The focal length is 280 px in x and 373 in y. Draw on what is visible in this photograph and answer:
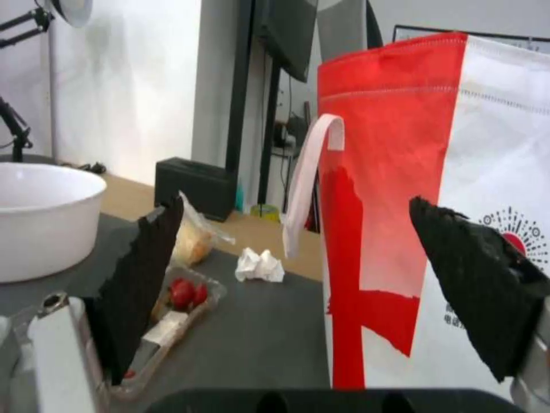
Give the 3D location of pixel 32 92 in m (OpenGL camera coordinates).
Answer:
(-0.842, 0.296, -0.957)

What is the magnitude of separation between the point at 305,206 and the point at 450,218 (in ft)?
0.547

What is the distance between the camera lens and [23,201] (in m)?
0.518

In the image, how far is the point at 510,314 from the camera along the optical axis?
0.076 metres

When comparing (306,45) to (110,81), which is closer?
(110,81)

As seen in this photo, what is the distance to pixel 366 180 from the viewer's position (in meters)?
0.219

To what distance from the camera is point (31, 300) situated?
381 mm

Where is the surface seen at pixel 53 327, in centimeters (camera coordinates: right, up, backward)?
(-4.9, -2.0, -6.1)

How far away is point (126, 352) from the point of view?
0.079m

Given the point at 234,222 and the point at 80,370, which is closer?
the point at 80,370

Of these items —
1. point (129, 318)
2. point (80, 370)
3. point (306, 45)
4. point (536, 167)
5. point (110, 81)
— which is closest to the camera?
point (80, 370)

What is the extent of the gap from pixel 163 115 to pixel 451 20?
2590mm

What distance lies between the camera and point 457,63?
6.86 inches

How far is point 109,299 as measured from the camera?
0.235 ft

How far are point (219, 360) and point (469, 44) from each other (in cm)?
34.9

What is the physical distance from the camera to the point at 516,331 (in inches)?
2.92

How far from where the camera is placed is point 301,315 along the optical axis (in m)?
0.470

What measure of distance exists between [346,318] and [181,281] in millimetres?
292

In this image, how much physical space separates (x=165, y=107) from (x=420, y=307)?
890 mm

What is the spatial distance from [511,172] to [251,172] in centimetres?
128.2

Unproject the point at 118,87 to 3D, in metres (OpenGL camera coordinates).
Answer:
(-0.526, 0.299, -0.925)

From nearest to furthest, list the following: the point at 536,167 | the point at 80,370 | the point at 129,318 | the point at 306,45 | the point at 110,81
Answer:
the point at 80,370 < the point at 129,318 < the point at 536,167 < the point at 110,81 < the point at 306,45

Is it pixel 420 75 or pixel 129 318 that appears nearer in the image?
pixel 129 318
